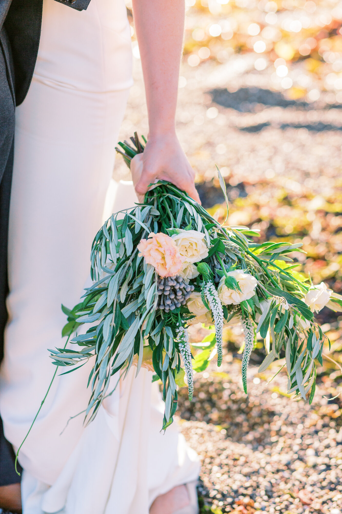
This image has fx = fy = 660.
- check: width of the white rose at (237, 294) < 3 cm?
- no
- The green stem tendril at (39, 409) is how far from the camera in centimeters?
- 103.0 cm, roughly.
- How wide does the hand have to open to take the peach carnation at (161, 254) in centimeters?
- I'd estimate 6.5 cm.
